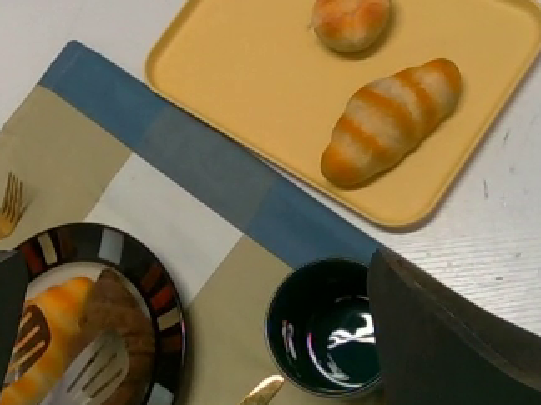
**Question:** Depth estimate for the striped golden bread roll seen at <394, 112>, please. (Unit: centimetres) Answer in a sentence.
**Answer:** The estimated depth of the striped golden bread roll seen at <394, 112> from the camera is 49.4 centimetres.

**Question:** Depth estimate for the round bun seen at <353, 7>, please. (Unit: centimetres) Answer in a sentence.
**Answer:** The estimated depth of the round bun seen at <353, 7> from the camera is 53.7 centimetres.

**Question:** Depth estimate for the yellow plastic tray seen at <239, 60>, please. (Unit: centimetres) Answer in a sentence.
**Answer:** The estimated depth of the yellow plastic tray seen at <239, 60> from the camera is 60.2 centimetres.

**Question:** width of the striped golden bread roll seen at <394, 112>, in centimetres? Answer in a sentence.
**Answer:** The real width of the striped golden bread roll seen at <394, 112> is roughly 6.2 centimetres.

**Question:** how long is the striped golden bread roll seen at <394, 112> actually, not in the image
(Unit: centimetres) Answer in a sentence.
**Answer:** The span of the striped golden bread roll seen at <394, 112> along its longest direction is 13.1 centimetres.

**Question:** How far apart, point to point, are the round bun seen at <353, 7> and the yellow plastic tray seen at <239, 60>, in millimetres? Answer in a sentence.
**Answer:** The 3D distance between the round bun seen at <353, 7> and the yellow plastic tray seen at <239, 60> comes to 116 millimetres.

